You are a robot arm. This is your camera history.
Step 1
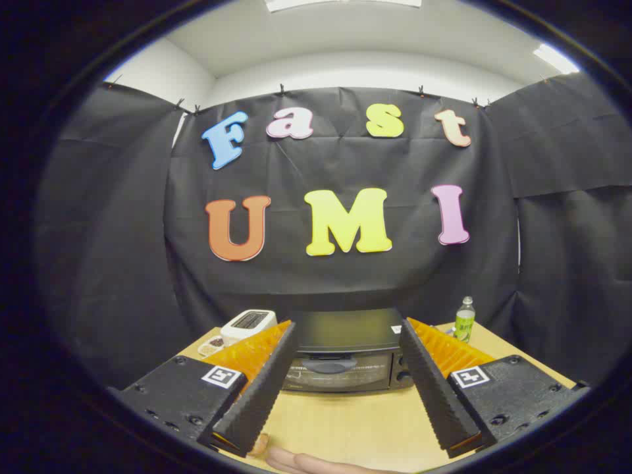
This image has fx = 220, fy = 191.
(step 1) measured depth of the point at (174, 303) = 33.3 inches
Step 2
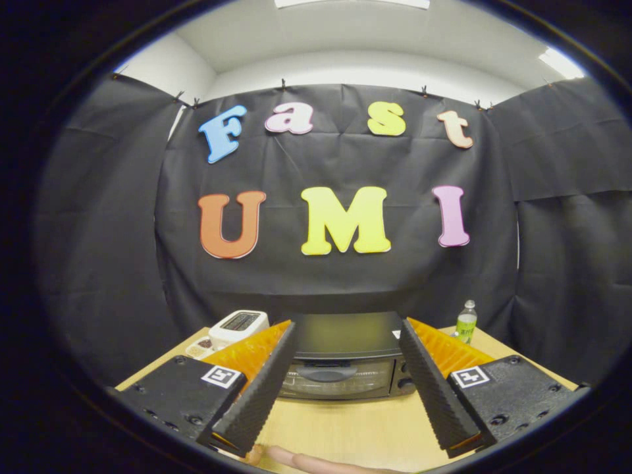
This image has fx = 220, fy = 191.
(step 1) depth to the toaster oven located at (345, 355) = 14.1 inches
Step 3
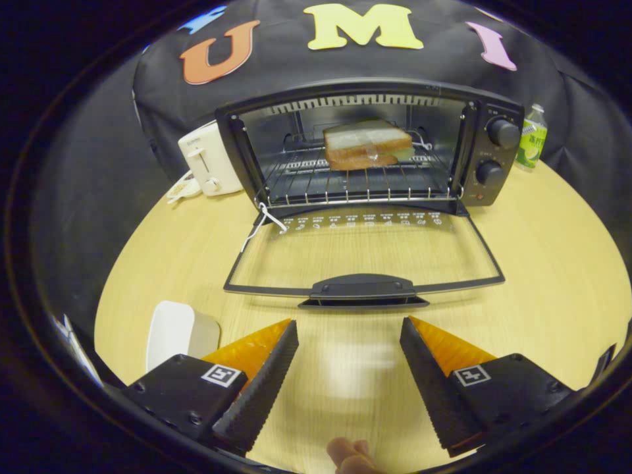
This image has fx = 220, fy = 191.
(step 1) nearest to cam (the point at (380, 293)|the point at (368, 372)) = the point at (368, 372)
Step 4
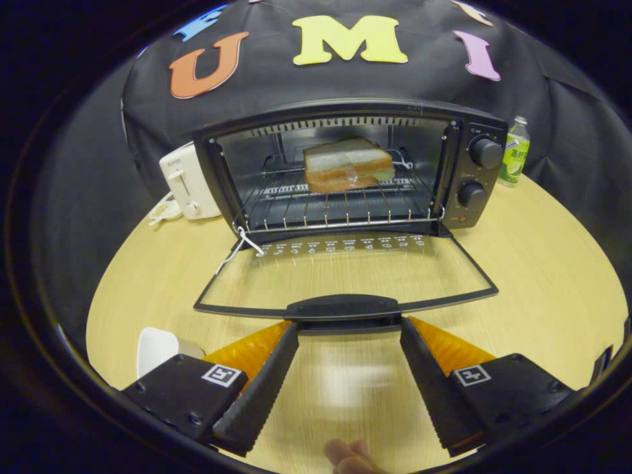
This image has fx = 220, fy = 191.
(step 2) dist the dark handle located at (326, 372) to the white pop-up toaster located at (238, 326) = 12.5 inches
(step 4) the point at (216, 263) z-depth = 11.5 inches
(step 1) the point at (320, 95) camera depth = 39.0 inches
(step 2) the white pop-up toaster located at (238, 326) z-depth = 20.8 inches
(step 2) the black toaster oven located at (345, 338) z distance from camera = 15.9 inches
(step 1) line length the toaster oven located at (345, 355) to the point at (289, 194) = 30.2 inches
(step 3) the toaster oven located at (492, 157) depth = 6.4 inches
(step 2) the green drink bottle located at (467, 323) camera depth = 17.7 inches
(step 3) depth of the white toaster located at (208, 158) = 12.7 inches
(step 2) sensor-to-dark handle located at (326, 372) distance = 12.3 inches
